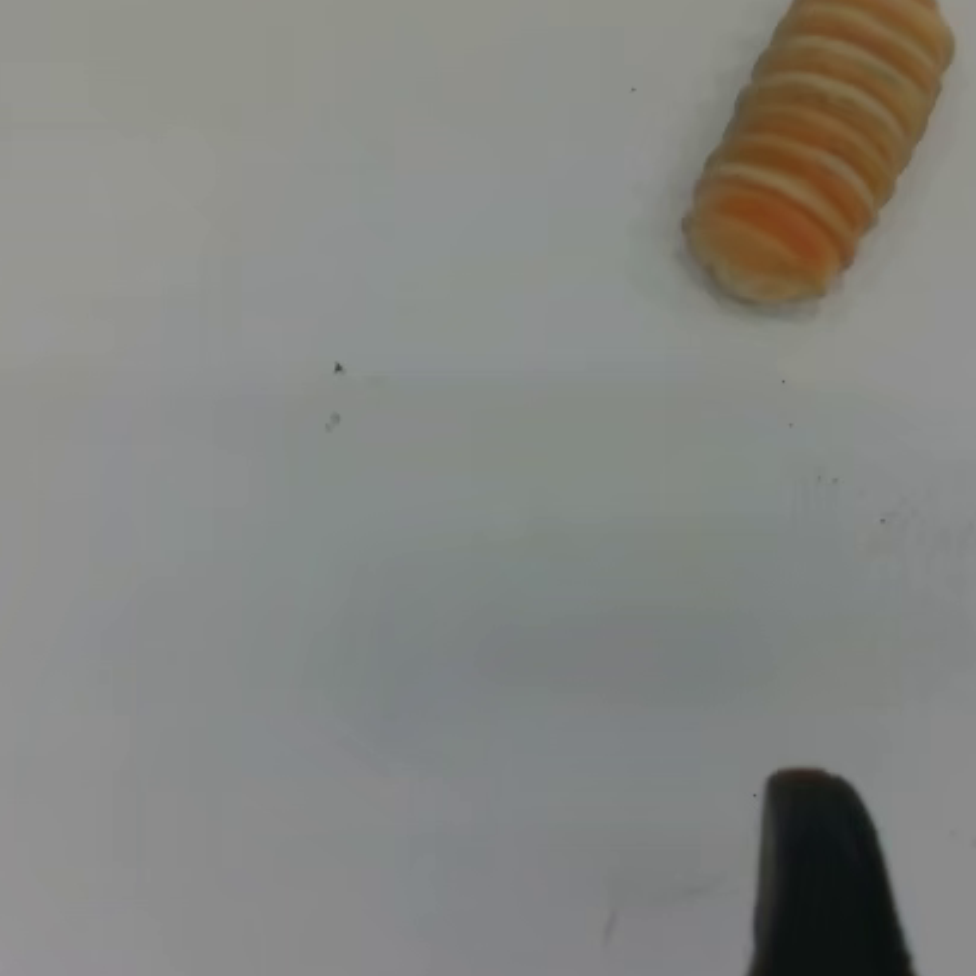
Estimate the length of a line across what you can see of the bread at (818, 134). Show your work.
Physical size ≈ 6.3 cm
Edge pixels: (740, 95), (899, 175)
Apparent size = √((899 - 740)² + (175 - 95)²) = 178 px
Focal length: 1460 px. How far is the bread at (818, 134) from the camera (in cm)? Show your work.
Depth = focal length · physical size / apparent size = 1460 · 6.3 / 178 = 51.7 cm
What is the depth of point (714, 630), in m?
0.463
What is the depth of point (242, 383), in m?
0.506
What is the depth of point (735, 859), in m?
0.108
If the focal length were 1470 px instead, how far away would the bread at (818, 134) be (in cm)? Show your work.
Depth = focal length · physical size / apparent size = 1470 · 6.3 / 178 = 52.0 cm
